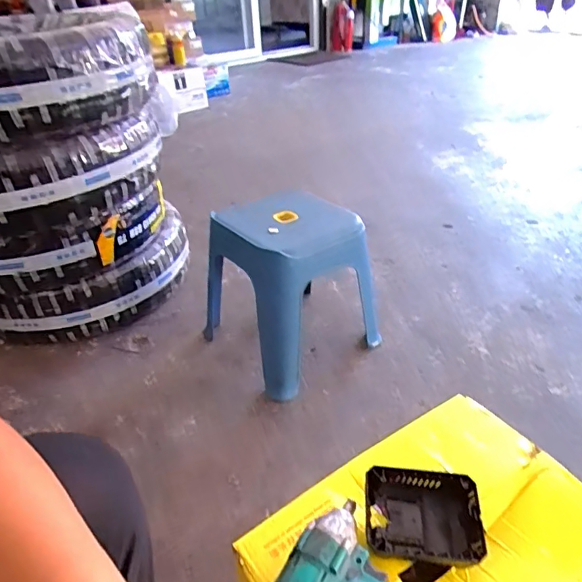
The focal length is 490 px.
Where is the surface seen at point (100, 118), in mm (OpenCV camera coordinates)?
(-375, -340, 964)

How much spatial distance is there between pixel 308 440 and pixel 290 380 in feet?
0.458

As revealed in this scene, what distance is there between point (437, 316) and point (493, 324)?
0.135m

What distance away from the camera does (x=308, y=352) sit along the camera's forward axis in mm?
1140

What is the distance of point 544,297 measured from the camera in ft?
4.152

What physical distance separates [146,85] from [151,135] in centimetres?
11.8

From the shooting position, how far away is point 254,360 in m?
1.100

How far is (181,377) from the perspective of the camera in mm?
1083

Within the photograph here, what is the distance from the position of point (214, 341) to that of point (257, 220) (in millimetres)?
351

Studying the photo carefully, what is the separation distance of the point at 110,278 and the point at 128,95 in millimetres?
410

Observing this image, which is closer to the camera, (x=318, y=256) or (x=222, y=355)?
(x=318, y=256)

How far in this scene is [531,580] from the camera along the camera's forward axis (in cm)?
53.8

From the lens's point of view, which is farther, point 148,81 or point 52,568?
point 148,81

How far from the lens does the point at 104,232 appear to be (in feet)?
3.597

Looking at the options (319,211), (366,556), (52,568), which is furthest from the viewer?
(319,211)

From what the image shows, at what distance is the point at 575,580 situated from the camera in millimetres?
527

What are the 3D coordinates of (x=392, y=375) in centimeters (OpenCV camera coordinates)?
(22.0, 18.3, 106.0)

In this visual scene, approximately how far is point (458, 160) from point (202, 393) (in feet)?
5.204

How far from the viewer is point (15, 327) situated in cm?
116.6

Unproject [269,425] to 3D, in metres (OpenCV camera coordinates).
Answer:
(-0.041, 0.261, 0.956)

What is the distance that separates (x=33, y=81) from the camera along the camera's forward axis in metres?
0.931

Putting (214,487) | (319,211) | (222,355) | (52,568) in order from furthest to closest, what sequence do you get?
(222,355) > (319,211) > (214,487) > (52,568)
